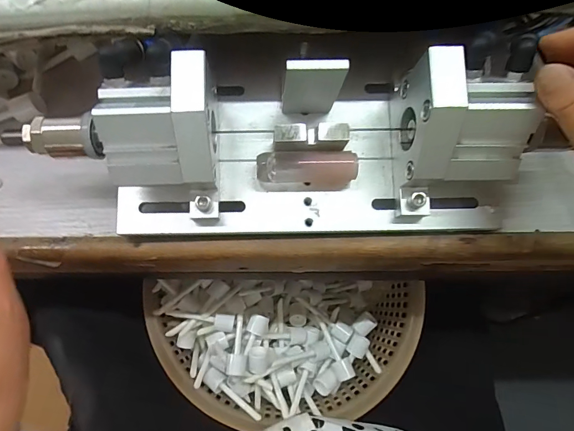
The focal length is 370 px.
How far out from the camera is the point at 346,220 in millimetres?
270

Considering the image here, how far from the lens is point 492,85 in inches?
8.93

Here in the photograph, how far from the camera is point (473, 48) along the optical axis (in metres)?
0.218

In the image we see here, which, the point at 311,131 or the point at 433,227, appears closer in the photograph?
the point at 311,131

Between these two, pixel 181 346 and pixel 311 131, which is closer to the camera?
pixel 311 131

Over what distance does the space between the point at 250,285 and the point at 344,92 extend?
0.246m

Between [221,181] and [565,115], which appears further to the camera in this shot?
[221,181]

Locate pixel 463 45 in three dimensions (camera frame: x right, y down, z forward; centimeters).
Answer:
(10.1, -9.8, 21.9)

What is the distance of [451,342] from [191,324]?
0.346 metres

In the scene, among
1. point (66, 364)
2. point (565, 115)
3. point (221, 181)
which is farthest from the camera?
point (66, 364)

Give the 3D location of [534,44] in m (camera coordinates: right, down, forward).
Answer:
(0.142, -0.098, 0.222)

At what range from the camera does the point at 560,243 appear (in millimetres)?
284

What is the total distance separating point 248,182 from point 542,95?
0.603 ft

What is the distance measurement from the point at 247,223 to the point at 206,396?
0.239 meters

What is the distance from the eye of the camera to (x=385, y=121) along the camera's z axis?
280 mm

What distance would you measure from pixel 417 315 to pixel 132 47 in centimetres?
37.9

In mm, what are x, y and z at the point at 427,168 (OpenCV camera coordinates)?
(87, -30, 237)

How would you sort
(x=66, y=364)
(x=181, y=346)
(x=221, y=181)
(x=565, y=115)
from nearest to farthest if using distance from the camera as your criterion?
1. (x=565, y=115)
2. (x=221, y=181)
3. (x=66, y=364)
4. (x=181, y=346)

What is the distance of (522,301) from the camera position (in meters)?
0.824

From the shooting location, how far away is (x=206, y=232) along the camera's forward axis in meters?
0.262

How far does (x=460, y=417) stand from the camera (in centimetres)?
45.5

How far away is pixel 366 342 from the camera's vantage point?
42.9 centimetres

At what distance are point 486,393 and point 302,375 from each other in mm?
234
